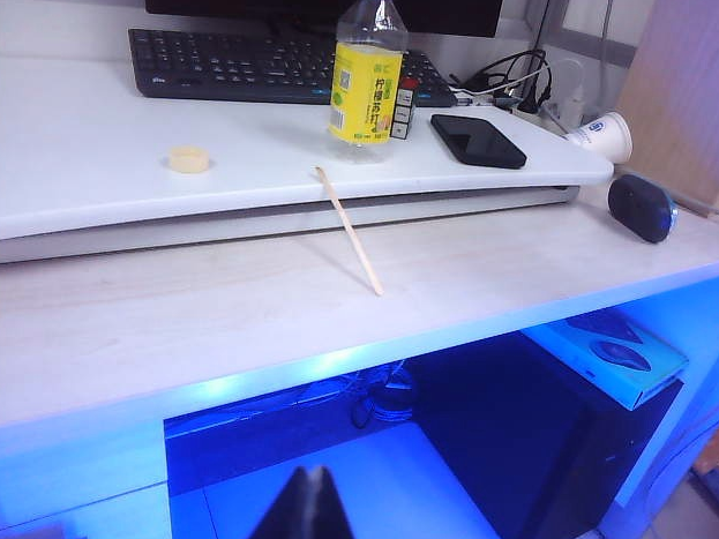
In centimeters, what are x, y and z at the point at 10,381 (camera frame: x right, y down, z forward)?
(-20.7, 6.7, 31.5)

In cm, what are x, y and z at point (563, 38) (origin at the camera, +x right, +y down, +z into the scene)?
(40.7, -46.0, 104.8)

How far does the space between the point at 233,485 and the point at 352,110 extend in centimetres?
88.8

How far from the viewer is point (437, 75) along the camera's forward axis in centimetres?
82.8

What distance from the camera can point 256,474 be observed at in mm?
1139

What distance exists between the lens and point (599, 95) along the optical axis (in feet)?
3.204

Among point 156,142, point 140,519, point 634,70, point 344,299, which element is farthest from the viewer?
point 634,70

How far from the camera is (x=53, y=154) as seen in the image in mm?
460

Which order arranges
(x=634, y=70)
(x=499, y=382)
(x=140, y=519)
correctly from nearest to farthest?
(x=140, y=519), (x=634, y=70), (x=499, y=382)

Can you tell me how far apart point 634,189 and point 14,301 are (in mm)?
632

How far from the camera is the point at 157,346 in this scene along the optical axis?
14.09 inches

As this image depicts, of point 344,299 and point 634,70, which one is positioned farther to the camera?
point 634,70

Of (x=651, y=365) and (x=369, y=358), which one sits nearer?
(x=369, y=358)

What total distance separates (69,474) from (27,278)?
248 millimetres

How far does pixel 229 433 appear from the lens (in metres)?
1.205

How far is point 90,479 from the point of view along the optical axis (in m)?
0.554

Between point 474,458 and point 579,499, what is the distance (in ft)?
0.715

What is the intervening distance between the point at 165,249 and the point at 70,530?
1.169 feet

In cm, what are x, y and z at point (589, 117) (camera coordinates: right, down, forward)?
(41.2, -27.3, 94.2)

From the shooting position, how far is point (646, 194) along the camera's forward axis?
24.01 inches

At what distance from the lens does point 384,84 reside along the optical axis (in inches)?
20.13

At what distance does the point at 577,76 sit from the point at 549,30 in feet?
0.643

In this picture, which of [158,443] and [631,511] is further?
[631,511]
